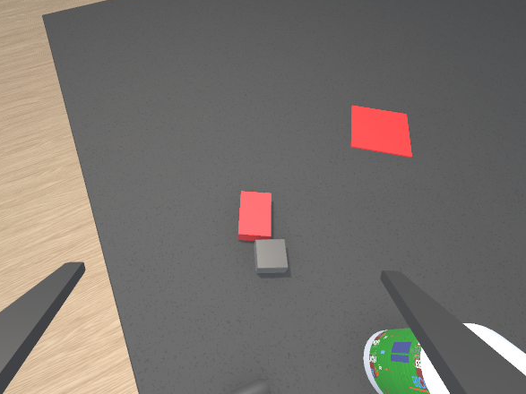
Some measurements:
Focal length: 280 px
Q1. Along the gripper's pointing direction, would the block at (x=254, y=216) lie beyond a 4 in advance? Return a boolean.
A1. true

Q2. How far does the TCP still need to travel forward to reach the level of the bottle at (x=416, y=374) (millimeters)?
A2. Roughly 63 mm ahead of the tips.

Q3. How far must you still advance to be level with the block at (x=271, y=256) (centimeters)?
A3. The block at (x=271, y=256) is 19.3 cm ahead.

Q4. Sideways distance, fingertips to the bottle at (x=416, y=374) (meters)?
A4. 0.142 m to the right to line up with the bottle at (x=416, y=374).

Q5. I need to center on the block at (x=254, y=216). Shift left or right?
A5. Going by the photo, right.

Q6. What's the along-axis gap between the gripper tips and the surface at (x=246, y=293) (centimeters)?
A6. Estimated 17.7 cm.

